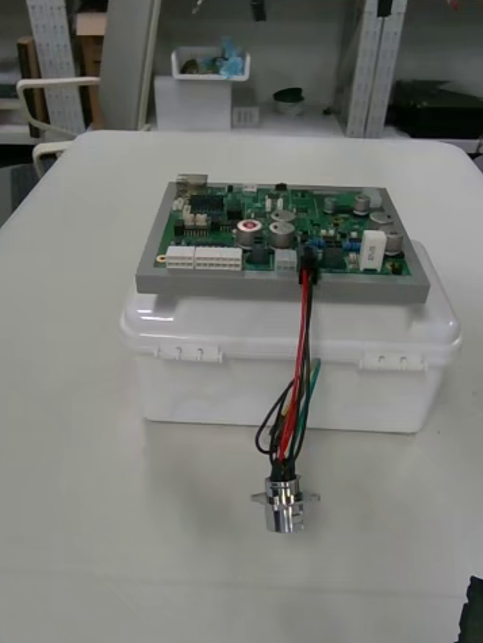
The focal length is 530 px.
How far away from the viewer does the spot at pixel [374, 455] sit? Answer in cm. Measured from the camera, the spot at pixel [374, 455] is 42 cm away.
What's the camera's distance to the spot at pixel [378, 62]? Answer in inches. The camera is separated from the spot at pixel [378, 62] by 96 in.
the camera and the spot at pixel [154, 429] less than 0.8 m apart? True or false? True
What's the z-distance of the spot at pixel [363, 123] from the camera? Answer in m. The spot at pixel [363, 123] is at a depth of 2.60 m.
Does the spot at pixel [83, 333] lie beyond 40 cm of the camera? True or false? True
